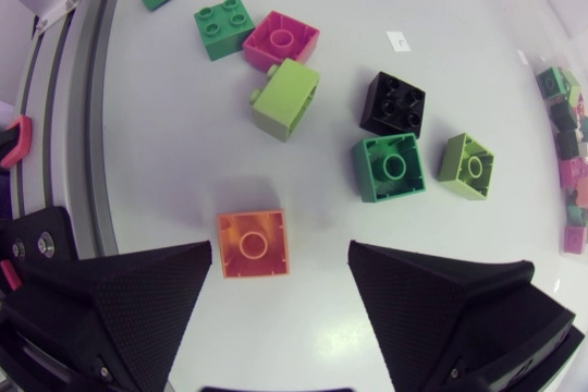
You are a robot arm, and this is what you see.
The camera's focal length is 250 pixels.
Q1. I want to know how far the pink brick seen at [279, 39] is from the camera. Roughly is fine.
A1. ~12cm

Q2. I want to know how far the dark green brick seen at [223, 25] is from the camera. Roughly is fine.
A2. ~12cm

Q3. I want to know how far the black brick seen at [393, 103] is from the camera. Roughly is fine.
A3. ~12cm

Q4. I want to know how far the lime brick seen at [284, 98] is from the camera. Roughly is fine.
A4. ~11cm

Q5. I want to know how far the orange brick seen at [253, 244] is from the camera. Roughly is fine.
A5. ~12cm

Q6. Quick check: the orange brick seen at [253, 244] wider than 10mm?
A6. yes

